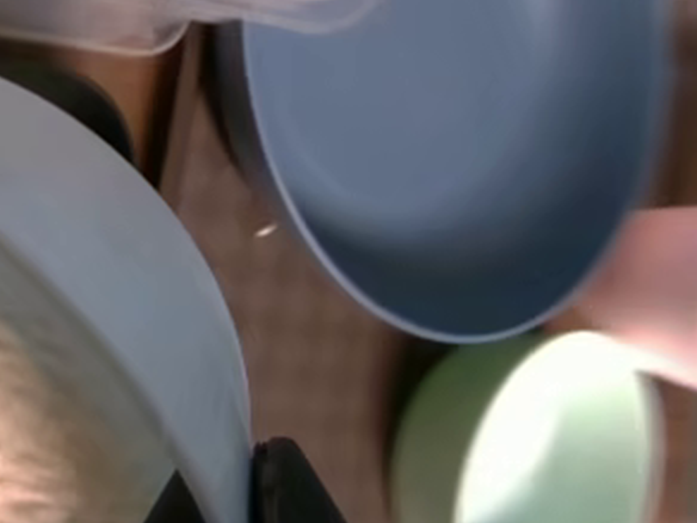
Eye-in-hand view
Query: Say the depth of the spot at pixel column 158, row 106. A rough figure will do.
Result: 24 centimeters
Query: What's the depth of the spot at pixel column 247, row 118 in this frame? A rough figure will do.
Result: 22 centimeters
Query: Which one is more in the foreground, the spot at pixel column 79, row 48 or the spot at pixel column 211, row 481?
Result: the spot at pixel column 211, row 481
Query: Find the distance between the spot at pixel column 502, row 206 and the camera. A rough figure will do.
Result: 33 centimeters
Query: Depth to the spot at pixel column 244, row 182, please. A rough figure will do.
Result: 26 centimeters
Query: How far are the spot at pixel column 211, row 481 and the spot at pixel column 79, row 48 from each other? A rough figure will do.
Result: 18 centimeters
Query: the depth at the spot at pixel column 378, row 328? A rough figure will do.
Result: 31 centimeters
